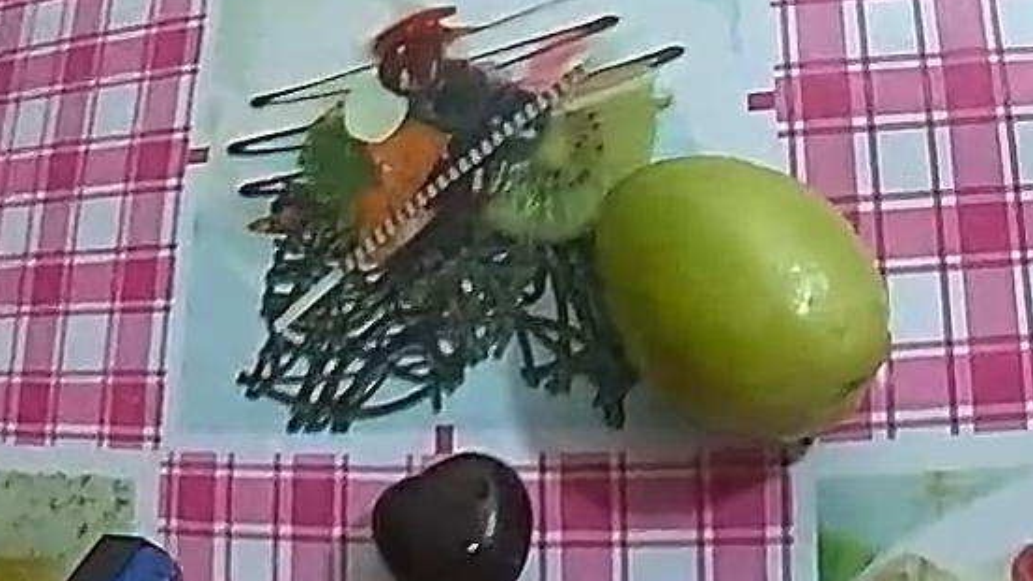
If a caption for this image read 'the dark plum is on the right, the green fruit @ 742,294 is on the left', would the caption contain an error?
Yes.
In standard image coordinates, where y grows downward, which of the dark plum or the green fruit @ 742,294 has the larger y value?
The dark plum.
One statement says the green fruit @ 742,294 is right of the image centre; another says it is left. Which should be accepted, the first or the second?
The first.
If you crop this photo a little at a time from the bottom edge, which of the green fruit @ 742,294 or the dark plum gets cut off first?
The dark plum.
